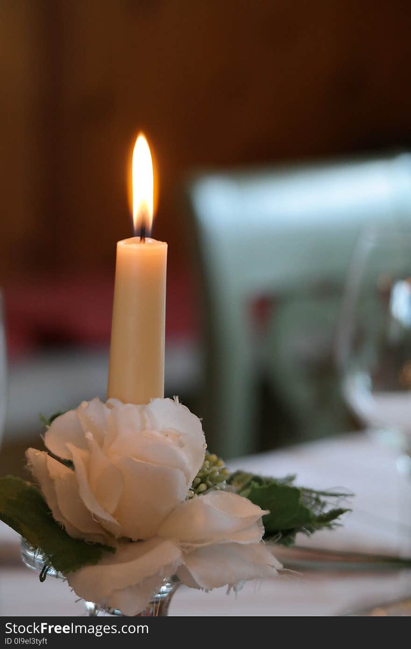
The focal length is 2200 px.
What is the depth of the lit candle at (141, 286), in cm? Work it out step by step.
Edge pixels: (146, 137), (129, 403)
True size: about 11.2 cm
Size in the image = sqrt((146 - 129)^2 + (403 - 137)^2) = 267 px
Depth = focal length * true size / size in the image = 2200 * 11.2 / 267 = 92.3 cm
